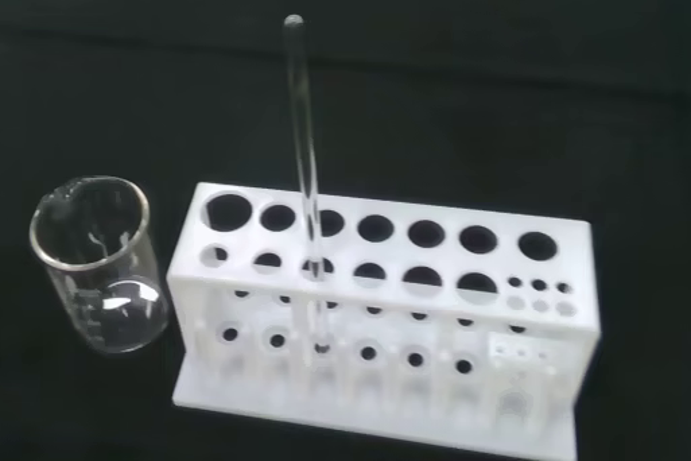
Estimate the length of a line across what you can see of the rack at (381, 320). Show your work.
Physical size: about 22.7 cm
Edge pixels: (170, 292), (596, 344)
Apparent size = sqrt((596 - 170)^2 + (344 - 292)^2) = 429 px
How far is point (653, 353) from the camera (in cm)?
50.3
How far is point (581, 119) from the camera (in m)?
0.647
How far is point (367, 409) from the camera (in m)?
0.481
